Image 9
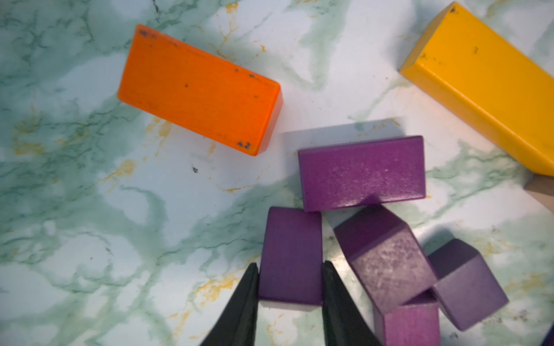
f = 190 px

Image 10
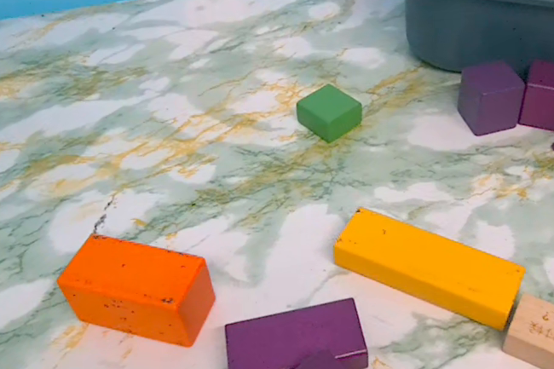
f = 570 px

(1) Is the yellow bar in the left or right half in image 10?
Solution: right
